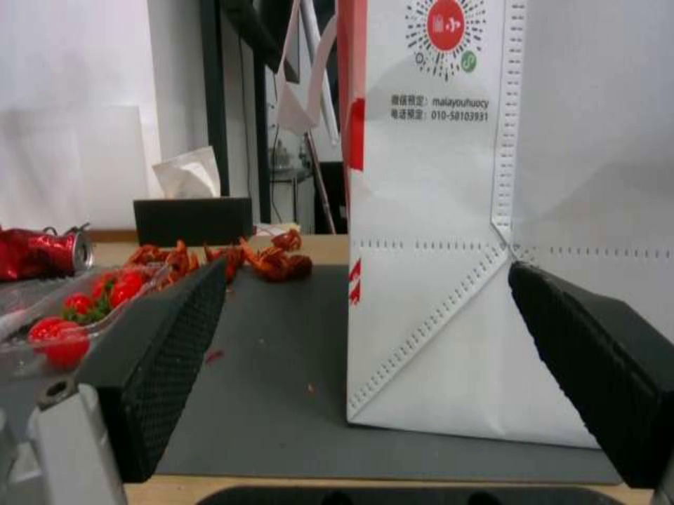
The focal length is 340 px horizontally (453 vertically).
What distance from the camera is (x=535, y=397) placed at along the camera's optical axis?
21.4 cm

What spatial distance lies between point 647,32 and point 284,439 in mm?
278

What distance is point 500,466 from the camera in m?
0.21

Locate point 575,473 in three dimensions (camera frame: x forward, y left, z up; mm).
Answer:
(205, -147, -104)

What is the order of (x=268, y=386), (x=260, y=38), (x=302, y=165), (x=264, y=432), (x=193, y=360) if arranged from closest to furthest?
(x=193, y=360)
(x=264, y=432)
(x=268, y=386)
(x=260, y=38)
(x=302, y=165)

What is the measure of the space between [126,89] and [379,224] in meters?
0.83

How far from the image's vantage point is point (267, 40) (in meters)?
1.05

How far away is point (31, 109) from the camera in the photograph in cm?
81.1

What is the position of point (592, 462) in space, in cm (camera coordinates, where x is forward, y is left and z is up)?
(21.1, -16.3, -10.2)

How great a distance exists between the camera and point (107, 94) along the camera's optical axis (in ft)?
2.62

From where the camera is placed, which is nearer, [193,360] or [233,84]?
[193,360]

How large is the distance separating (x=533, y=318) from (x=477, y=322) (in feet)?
0.37

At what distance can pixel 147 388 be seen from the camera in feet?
0.24

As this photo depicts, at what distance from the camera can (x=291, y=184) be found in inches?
76.92

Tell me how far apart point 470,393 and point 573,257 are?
3.57 inches

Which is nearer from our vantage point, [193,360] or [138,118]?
[193,360]

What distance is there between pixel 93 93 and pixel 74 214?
234mm

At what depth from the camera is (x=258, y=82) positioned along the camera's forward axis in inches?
50.22

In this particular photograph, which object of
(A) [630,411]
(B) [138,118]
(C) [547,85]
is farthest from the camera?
(B) [138,118]

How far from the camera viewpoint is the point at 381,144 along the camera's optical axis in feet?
0.68

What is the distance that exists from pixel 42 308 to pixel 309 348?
33.1cm

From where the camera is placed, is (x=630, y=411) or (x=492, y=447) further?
(x=492, y=447)

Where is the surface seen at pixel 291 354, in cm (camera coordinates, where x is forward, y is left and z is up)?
(33.4, 4.5, -7.8)
